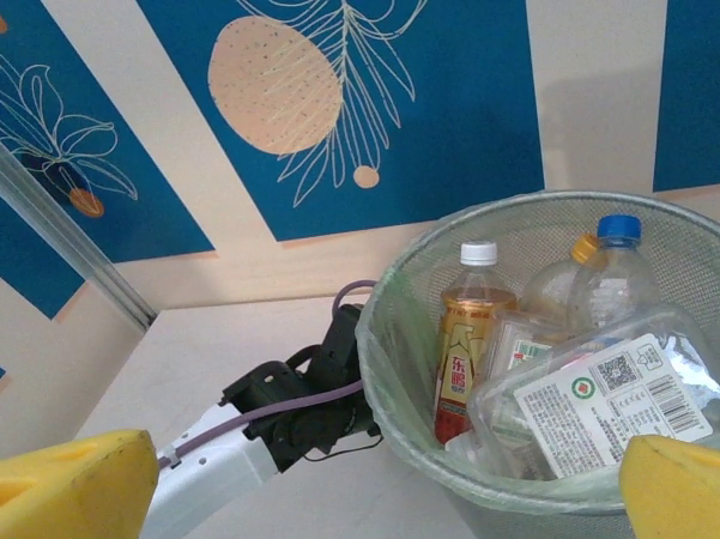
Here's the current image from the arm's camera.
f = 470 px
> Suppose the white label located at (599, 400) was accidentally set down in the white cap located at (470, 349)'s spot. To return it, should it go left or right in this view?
right
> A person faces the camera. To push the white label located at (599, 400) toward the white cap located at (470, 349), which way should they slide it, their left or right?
right
